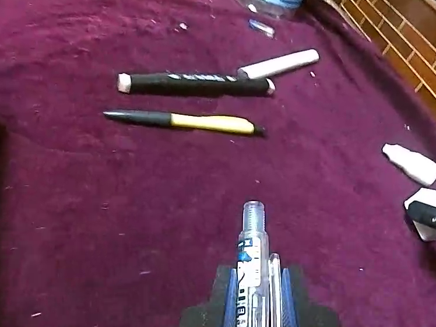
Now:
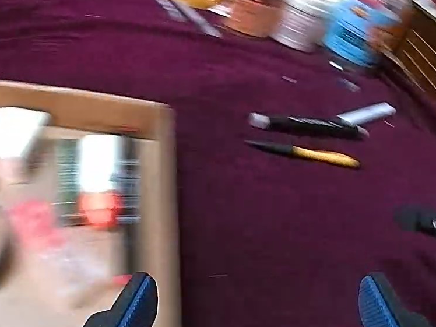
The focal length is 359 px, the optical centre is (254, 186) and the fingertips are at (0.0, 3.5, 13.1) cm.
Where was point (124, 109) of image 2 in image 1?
out of view
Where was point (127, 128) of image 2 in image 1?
out of view
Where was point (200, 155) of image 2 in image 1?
[38, 138]
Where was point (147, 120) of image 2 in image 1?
out of view
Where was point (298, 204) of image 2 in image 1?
[166, 195]
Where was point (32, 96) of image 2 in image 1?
out of view
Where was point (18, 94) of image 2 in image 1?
out of view
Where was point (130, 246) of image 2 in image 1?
out of view
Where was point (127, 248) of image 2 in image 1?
out of view
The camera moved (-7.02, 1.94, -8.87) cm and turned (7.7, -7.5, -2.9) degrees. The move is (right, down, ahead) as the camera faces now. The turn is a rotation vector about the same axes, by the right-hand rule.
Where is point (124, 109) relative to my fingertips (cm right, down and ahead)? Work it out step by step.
Same point in image 1: out of view, so can't triangulate
Depth ~ 28.2 cm
Right of the camera ~ -10.9 cm
Down from the camera ~ -6.4 cm
From the fingertips = (right, down, depth) - fingertips = (-10.9, -6.4, 28.2) - (0.0, 3.5, 13.1) = (-10.9, -9.9, 15.1) cm
Between the fingers? no
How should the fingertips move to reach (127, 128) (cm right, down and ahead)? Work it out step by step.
Same point in image 1: out of view, so can't triangulate
Depth ~ 29.3 cm
Right of the camera ~ -11.0 cm
Down from the camera ~ -5.0 cm
From the fingertips = (right, down, depth) - fingertips = (-11.0, -5.0, 29.3) - (0.0, 3.5, 13.1) = (-11.0, -8.5, 16.2) cm
Between the fingers? no
